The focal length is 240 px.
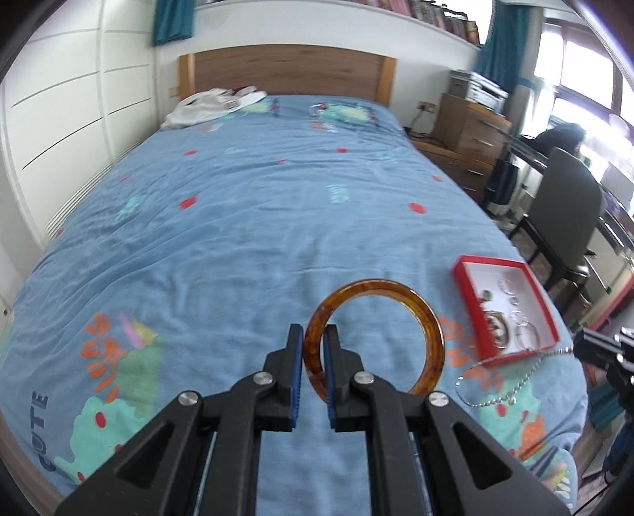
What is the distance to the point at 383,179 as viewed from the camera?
0.660 metres

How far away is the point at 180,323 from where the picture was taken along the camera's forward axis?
0.292 m

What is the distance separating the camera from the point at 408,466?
0.041 meters

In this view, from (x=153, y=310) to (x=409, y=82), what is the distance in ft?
6.753

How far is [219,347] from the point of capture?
0.280 m

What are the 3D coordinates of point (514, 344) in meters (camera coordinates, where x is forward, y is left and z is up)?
(0.301, -0.350, -0.134)

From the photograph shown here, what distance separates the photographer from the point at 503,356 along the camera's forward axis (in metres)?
0.256

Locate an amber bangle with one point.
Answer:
[400, 296]

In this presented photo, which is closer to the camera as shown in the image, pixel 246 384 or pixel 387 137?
pixel 246 384

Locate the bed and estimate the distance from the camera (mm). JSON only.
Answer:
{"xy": [238, 222], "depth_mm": 441}

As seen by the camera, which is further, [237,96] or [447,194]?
[237,96]

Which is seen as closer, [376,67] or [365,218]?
[365,218]

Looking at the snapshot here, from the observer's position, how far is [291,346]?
0.331 feet

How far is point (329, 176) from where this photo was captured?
24.70 inches

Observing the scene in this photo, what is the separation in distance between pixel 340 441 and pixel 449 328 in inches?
8.87

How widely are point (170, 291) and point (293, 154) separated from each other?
1.919 feet

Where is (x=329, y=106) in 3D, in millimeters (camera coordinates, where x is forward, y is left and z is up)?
(1163, -87, 911)

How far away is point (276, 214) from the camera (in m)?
0.469

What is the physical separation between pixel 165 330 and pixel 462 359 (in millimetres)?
421
